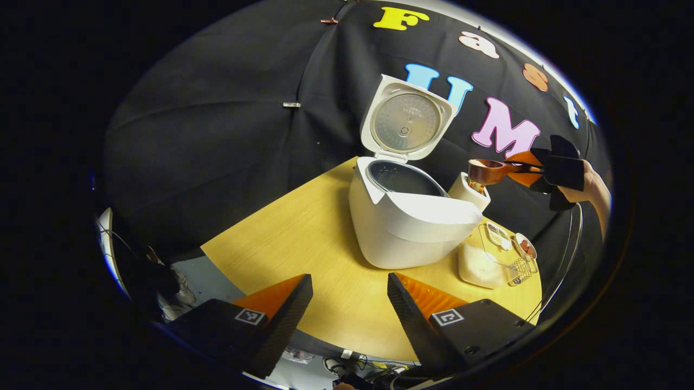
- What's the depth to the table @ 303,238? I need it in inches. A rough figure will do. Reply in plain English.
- The table @ 303,238 is at a depth of 14in.
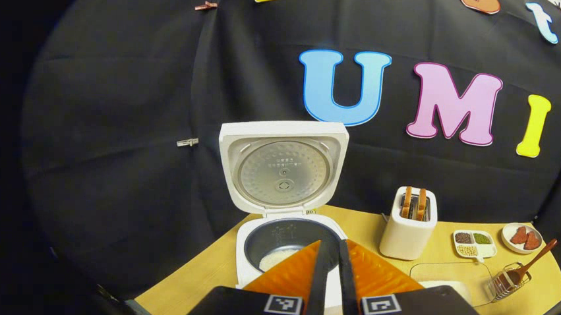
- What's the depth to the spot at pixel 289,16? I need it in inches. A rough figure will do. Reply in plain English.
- The spot at pixel 289,16 is at a depth of 27in.
